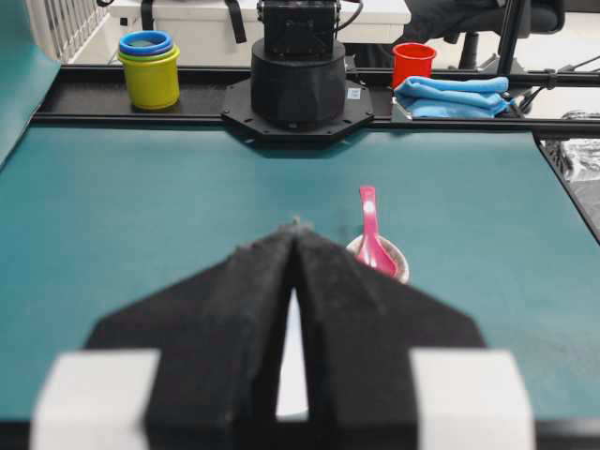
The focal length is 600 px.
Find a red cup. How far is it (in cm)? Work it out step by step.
Position in the image: (412, 63)
Endpoints: (392, 65), (431, 65)
Size in the image = 431 - 392 = 39 px
Physical size ~ 5.7 cm
Distance = focal length * physical size / size in the image = 600 * 5.7 / 39 = 87.7 cm
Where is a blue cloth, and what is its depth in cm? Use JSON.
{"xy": [452, 94], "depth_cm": 82.1}
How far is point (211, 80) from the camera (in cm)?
88.0
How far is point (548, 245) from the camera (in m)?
0.556
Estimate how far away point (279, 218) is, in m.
0.584
